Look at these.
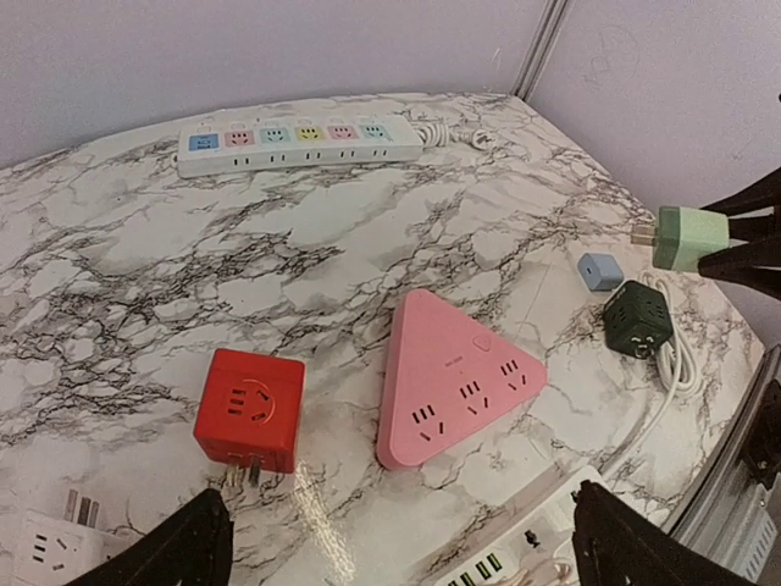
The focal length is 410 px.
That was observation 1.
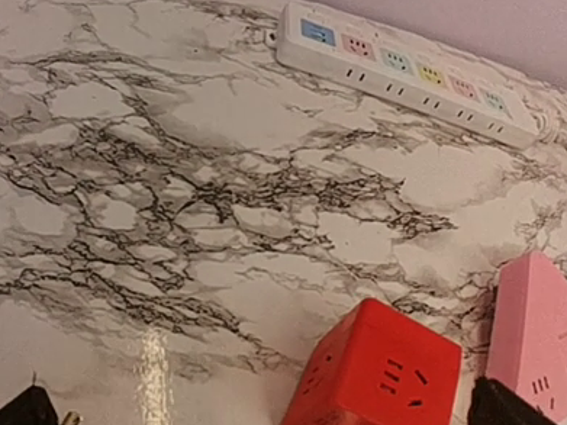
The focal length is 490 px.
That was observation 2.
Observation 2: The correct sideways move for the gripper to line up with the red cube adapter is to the right.
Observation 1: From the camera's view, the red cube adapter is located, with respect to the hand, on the left.
